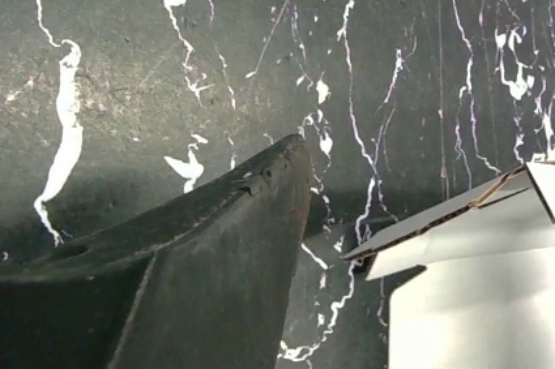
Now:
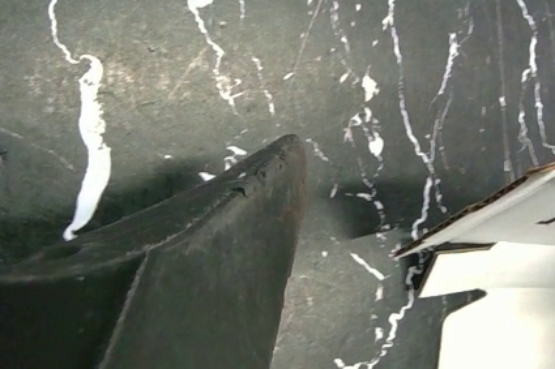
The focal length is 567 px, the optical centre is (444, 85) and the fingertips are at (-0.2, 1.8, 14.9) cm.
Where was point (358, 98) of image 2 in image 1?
[312, 100]
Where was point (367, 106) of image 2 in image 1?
[319, 108]
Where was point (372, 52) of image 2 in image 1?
[326, 60]
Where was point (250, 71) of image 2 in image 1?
[215, 67]
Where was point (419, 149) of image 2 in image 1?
[365, 151]
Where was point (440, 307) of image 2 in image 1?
[378, 298]
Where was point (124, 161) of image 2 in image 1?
[95, 139]
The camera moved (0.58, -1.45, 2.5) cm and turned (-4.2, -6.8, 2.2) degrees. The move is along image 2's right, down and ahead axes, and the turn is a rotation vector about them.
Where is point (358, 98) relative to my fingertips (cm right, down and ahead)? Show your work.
Match in image 1: (312, 100)
Lens distortion: small
With the camera's turn undone = (312, 100) rotated by (4.2, 6.8, -2.2) degrees = (381, 62)
Disparity in y = 62 - 98 = -36 px
Pixels from centre = 62 - 85 = -23 px
Depth = (focal length * move down - pixels from centre * move ahead) / disparity = (567 * (-1.45) - (-23) * 2.5) / (-36) = (-822.15 - (-57.5)) / (-36) = -764.65 / (-36) = 21.2 cm
Right of the camera = (x - centre x) * depth / focal length = (358 - 444) * 21.2 / 567 = -3.2 cm
Down from the camera = (y - centre y) * depth / focal length = (98 - 85) * 21.2 / 567 = 0.5 cm
Offset = (right, down, depth) - fingertips = (-3.2, 0.5, 21.2) - (-0.2, 1.8, 14.9) = (-3.0, -1.3, 6.3) cm
Between the fingers? no
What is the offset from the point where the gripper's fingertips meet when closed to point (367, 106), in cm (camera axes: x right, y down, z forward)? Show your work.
Match in image 1: (319, 108)
Lens distortion: small
With the camera's turn undone = (319, 108) rotated by (4.2, 6.8, -2.2) degrees = (388, 70)
Disparity in y = 70 - 106 = -36 px
Pixels from centre = 70 - 85 = -15 px
Depth = (focal length * move down - pixels from centre * move ahead) / disparity = (567 * (-1.45) - (-15) * 2.5) / (-36) = (-822.15 - (-37.5)) / (-36) = -784.65 / (-36) = 21.8 cm
Right of the camera = (x - centre x) * depth / focal length = (367 - 444) * 21.8 / 567 = -3.0 cm
Down from the camera = (y - centre y) * depth / focal length = (106 - 85) * 21.8 / 567 = 0.8 cm
Offset = (right, down, depth) - fingertips = (-3.0, 0.8, 21.8) - (-0.2, 1.8, 14.9) = (-2.8, -1.0, 6.9) cm
Between the fingers? no
